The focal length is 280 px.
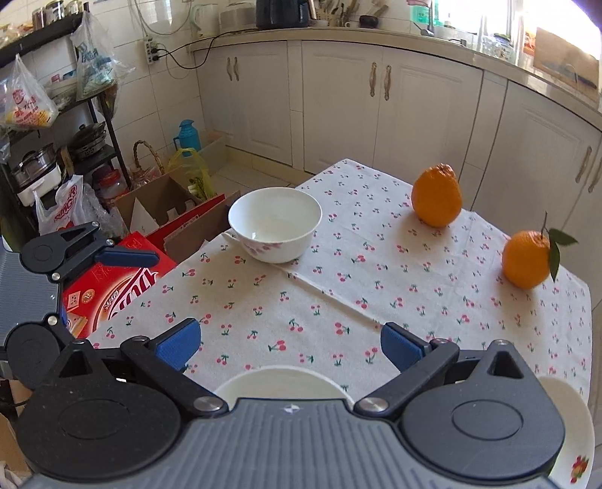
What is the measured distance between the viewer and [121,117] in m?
1.260

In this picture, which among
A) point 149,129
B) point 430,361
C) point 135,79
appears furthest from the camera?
point 149,129

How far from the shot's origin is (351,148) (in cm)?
115.3

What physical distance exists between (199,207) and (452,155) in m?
0.897

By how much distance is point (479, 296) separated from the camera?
0.984 feet

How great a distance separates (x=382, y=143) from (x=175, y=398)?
46.13 inches

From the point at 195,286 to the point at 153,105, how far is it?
1591 mm

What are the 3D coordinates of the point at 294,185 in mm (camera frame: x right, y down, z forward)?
(17, -404, 1530)

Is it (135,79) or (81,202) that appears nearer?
(81,202)

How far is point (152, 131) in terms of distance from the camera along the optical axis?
1.457 metres

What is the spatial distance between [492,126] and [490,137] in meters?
0.042

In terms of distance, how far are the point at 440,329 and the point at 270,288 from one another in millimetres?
200

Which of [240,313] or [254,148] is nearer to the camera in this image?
[240,313]

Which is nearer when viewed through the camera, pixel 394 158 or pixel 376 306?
pixel 376 306

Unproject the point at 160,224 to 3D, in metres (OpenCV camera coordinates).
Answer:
(-0.536, -0.137, 1.062)

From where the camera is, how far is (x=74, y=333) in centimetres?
42.3

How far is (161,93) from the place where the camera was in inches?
53.61

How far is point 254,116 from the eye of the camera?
1.416 m

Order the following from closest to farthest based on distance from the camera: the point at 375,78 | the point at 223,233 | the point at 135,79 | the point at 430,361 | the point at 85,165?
the point at 430,361, the point at 223,233, the point at 375,78, the point at 85,165, the point at 135,79

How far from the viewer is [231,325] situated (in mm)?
289

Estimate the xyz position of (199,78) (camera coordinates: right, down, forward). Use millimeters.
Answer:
(-594, -1160, 1471)

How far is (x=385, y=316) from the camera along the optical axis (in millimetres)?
290

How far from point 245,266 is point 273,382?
19.6 cm
